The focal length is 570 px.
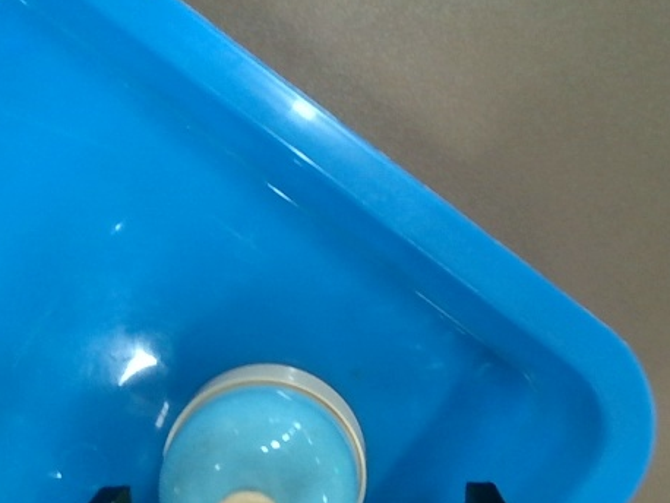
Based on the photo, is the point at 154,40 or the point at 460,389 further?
the point at 460,389

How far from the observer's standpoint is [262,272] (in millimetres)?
185

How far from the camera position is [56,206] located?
183 millimetres

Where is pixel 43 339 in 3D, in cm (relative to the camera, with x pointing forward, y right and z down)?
(18.7, -9.8, 3.0)

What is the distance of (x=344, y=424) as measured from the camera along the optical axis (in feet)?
0.577

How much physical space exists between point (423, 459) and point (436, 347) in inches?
1.58

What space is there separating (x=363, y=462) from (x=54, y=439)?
0.107 m

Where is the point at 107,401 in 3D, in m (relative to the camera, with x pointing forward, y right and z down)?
(0.189, -0.077, 0.051)

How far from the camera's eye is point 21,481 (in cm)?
19.1

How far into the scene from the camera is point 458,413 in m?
0.188

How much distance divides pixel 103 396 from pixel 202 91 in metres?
0.107

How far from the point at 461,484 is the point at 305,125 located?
130 mm

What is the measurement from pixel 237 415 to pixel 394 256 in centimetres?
6.7

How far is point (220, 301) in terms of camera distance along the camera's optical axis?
18.6 centimetres

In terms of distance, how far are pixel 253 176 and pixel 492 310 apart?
84mm

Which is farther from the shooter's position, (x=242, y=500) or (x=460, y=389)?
(x=460, y=389)

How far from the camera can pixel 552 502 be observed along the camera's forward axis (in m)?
0.164

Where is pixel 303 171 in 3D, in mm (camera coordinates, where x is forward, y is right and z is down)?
(162, -9, -22)

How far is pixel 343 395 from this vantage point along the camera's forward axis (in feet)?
0.618

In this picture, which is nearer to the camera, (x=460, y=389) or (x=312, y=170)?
(x=312, y=170)

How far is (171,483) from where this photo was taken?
157mm
